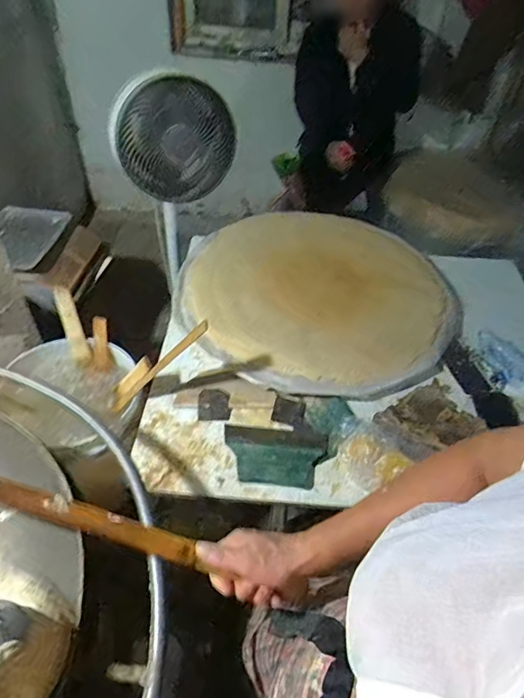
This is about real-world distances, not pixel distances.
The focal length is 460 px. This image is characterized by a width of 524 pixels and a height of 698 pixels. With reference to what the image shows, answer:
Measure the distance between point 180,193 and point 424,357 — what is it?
74.6 centimetres

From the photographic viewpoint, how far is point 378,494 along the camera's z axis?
1.575 ft

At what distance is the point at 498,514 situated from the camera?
0.917 feet

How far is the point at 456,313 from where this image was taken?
1157 mm

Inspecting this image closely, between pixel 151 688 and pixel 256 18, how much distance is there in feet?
8.46

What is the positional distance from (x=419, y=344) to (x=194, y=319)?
531 millimetres

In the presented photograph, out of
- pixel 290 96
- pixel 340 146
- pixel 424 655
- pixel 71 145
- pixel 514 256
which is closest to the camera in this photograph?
pixel 424 655

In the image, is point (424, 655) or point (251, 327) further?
point (251, 327)

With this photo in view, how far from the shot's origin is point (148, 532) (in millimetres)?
504

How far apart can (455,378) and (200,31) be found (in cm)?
211.4

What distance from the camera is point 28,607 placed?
1.601ft

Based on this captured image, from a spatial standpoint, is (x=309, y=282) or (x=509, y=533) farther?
(x=309, y=282)

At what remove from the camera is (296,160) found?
88.69 inches

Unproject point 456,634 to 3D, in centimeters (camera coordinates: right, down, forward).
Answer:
(10.8, 15.8, 25.6)

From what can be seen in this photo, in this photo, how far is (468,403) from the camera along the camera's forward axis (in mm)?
986

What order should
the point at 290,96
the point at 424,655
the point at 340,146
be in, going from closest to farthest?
the point at 424,655, the point at 340,146, the point at 290,96

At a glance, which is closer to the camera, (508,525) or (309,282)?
(508,525)

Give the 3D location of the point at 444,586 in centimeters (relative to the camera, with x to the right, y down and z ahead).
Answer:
(10.8, 14.0, 27.2)

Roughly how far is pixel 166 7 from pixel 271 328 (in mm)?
1906

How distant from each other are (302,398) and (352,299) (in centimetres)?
31.5

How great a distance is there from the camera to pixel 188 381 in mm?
970

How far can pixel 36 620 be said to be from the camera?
1.594ft

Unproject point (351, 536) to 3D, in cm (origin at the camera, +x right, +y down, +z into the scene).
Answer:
(8.9, 18.7, 46.2)
